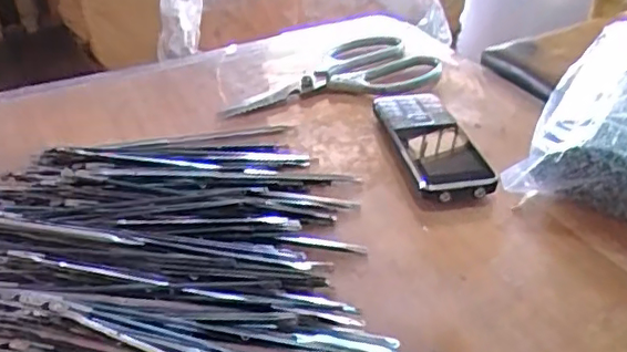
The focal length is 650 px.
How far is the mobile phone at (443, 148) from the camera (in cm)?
46.0
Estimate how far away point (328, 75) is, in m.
0.545
